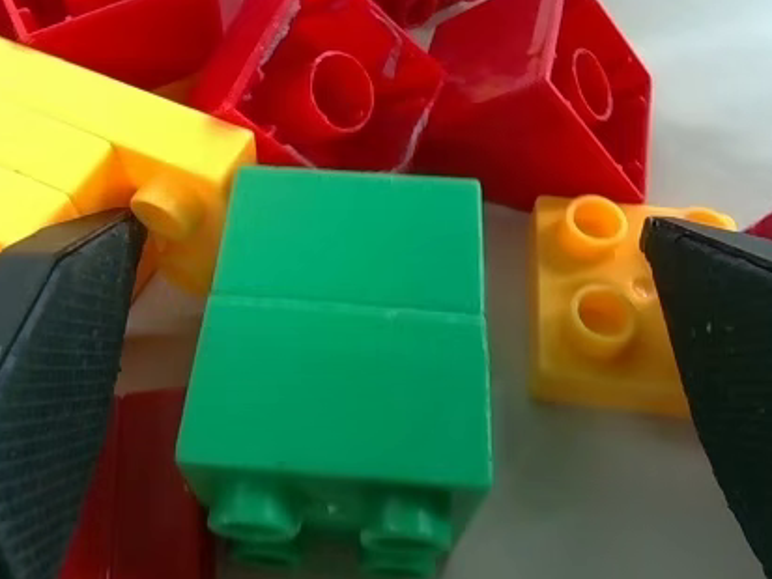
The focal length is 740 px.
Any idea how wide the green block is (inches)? 1.3 inches.
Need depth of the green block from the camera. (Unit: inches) 3.2 inches.
